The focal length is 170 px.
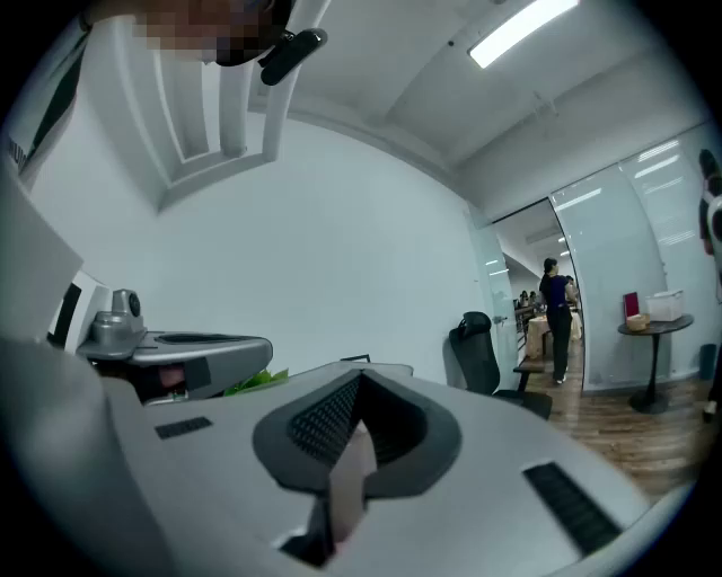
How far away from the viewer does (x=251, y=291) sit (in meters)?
0.61

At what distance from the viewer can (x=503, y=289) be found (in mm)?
1722

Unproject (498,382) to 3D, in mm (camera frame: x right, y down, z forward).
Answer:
(1116, 784, 1008)

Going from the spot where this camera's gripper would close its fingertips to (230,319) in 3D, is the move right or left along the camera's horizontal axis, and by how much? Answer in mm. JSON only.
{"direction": "left", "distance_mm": 480}

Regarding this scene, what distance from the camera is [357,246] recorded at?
87.6 centimetres

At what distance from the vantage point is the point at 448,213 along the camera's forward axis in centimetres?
143.1

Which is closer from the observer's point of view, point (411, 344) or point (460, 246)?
point (411, 344)

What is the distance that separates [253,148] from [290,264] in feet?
2.49

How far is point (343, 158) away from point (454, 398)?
131.1 cm

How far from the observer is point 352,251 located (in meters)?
0.86

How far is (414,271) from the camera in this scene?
1.03m

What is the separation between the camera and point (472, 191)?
201.1 centimetres

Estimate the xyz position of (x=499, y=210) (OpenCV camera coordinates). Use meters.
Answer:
(1.876, -0.993, 1.757)

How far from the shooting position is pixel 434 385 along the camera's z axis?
0.259ft

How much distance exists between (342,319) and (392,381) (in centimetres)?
68.0

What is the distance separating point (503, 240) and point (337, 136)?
8.550ft

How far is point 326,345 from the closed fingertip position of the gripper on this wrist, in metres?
0.64

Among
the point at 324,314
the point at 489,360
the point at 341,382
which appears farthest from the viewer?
the point at 489,360

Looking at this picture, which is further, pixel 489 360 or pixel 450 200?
pixel 450 200

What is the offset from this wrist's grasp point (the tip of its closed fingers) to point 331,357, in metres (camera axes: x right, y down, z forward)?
(-0.110, 0.263, 0.584)

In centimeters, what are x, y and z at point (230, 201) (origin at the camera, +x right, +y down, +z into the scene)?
(-59.0, -38.8, 62.7)

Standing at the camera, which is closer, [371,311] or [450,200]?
[371,311]

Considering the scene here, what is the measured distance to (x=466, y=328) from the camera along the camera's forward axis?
0.97 m

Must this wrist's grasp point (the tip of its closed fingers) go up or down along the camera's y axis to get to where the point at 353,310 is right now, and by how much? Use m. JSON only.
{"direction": "down", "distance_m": 0.069}

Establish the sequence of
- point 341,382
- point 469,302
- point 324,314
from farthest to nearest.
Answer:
point 469,302 > point 324,314 > point 341,382

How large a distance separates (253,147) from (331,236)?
0.73 metres

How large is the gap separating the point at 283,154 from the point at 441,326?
1.45m
